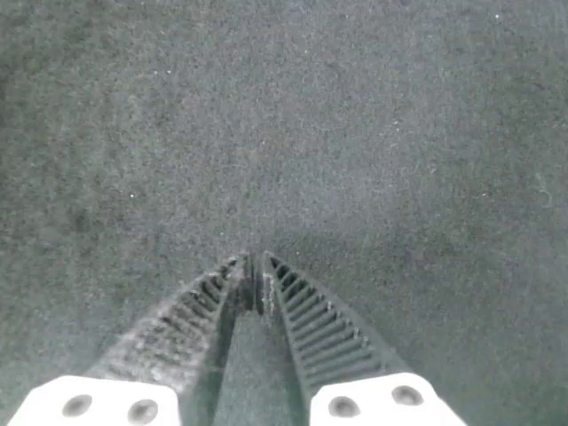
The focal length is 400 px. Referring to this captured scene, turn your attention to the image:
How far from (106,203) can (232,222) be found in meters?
0.04

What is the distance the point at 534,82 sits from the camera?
0.496 ft

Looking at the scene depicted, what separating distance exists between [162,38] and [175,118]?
3.1 cm

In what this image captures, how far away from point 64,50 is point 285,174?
9.4 centimetres

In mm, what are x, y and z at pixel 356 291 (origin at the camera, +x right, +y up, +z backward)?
(27, -29, -140)

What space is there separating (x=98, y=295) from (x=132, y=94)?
0.07 meters

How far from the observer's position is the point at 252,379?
14.0cm

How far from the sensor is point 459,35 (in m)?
0.15

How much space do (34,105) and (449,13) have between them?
6.22 inches

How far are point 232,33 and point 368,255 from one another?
0.10m

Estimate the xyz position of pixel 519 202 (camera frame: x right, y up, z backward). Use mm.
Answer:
(86, 2, -145)

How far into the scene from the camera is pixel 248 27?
15.3 centimetres

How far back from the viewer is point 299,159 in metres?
0.15

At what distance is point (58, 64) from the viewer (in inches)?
5.86

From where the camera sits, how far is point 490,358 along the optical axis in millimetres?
137

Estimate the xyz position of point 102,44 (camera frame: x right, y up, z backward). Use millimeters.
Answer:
(-66, 61, -150)

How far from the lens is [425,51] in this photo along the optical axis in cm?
15.2

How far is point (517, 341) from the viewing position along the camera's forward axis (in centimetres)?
13.7
